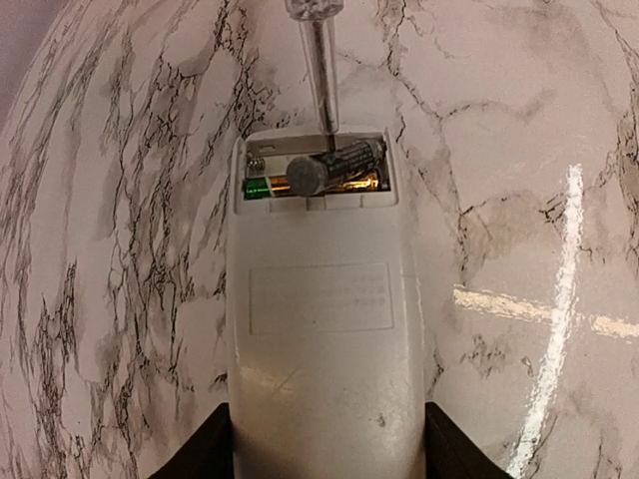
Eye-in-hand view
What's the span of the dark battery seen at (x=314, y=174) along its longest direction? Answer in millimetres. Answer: 31 millimetres.
